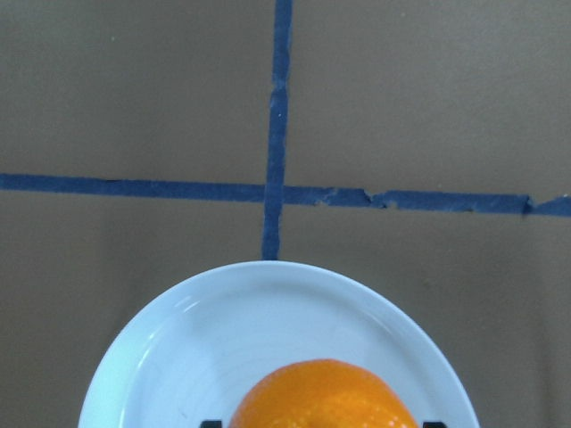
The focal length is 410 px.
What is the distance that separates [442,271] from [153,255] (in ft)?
0.493

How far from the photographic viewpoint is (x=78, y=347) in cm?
22.5

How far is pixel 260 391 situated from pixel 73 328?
0.122 m

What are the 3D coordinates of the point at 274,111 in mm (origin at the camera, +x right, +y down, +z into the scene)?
(-7, -55, 225)

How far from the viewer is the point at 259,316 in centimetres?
20.5

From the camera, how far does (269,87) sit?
227 mm

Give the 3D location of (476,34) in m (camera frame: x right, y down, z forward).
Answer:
(0.099, -0.093, 0.214)

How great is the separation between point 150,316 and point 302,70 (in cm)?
15.1

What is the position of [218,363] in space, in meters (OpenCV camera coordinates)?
(-0.034, 0.076, 0.207)

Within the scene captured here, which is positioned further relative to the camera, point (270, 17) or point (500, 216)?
point (270, 17)

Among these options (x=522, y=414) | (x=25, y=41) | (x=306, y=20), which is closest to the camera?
(x=522, y=414)

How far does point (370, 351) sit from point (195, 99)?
163mm

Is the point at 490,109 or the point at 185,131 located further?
the point at 185,131

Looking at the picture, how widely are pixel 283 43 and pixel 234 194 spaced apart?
8.9 centimetres

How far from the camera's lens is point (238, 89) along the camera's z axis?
229 mm

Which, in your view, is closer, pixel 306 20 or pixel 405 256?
pixel 405 256

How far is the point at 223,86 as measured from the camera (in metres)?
0.231

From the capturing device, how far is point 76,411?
0.220m

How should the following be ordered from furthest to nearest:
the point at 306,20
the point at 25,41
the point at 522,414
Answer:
the point at 25,41, the point at 306,20, the point at 522,414

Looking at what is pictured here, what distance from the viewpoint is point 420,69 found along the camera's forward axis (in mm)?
216

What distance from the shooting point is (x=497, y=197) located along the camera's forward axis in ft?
0.665

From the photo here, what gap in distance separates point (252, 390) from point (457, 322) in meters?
0.102

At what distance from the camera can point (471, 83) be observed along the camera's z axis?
0.694ft
